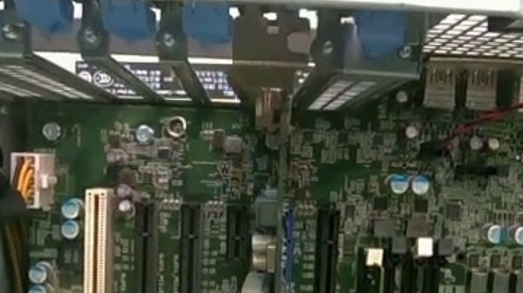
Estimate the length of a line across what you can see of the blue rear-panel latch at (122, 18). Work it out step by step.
Actual size ~ 1.2 cm
Edge pixels: (103, 18), (154, 18)
Size in the image = 154 - 103 = 51 px
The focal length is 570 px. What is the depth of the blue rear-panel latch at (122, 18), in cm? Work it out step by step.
Distance from the camera = focal length * actual size / size in the image = 570 * 1.2 / 51 = 13.4 cm
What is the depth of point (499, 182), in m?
0.261
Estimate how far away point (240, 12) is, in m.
0.143
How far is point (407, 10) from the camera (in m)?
0.109
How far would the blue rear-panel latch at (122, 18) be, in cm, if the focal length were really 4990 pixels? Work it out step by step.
Distance from the camera = focal length * actual size / size in the image = 4990 * 1.2 / 51 = 117.4 cm
